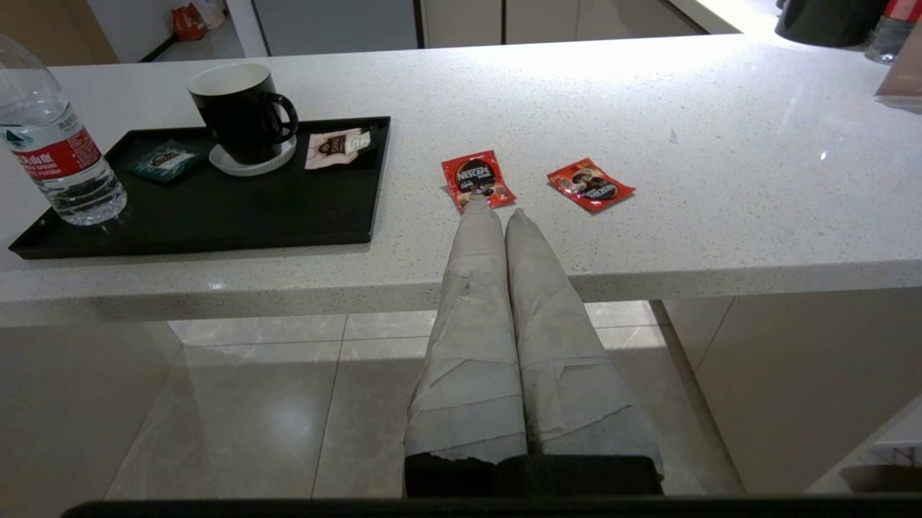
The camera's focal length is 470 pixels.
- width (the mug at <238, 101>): 8.6 cm.
